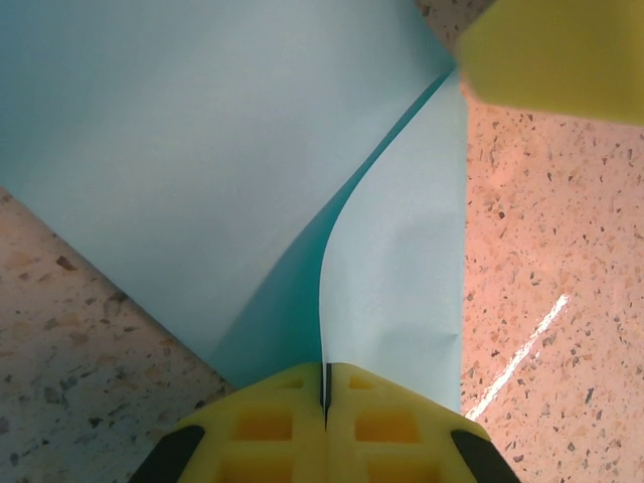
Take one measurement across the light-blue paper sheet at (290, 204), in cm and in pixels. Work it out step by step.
True size ~ 10.1 cm
Edge pixels: (26, 204), (464, 204)
Apparent size = 464 - 26 = 438 px
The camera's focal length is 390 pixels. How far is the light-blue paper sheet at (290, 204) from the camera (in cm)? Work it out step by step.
Distance from the camera = focal length * true size / apparent size = 390 * 10.1 / 438 = 9.0 cm
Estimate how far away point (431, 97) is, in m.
0.10
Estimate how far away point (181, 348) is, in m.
0.08
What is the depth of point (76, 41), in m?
0.07
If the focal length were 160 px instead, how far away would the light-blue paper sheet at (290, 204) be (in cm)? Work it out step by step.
Distance from the camera = focal length * true size / apparent size = 160 * 10.1 / 438 = 3.7 cm
